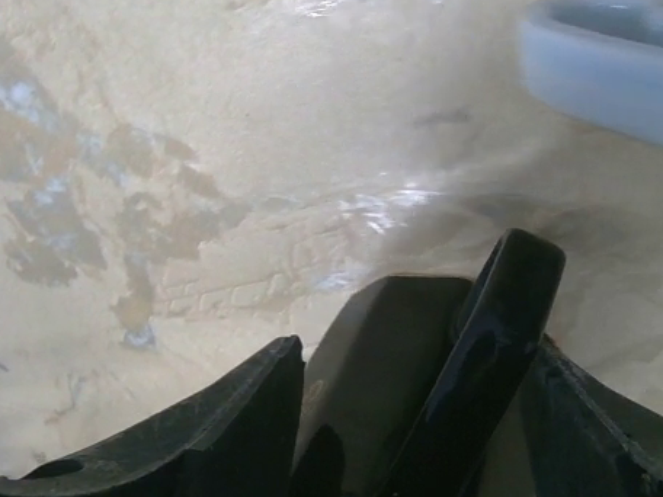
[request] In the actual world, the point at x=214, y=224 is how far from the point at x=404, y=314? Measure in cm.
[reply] Around 8.0 centimetres
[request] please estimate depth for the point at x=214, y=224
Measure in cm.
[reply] Around 21.7 centimetres
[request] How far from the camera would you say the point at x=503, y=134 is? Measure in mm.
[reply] Around 156 millimetres
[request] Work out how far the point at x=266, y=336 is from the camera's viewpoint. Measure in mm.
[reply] Around 238 millimetres
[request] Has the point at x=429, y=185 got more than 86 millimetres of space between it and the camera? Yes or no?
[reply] Yes
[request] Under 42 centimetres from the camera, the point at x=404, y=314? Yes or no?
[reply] Yes
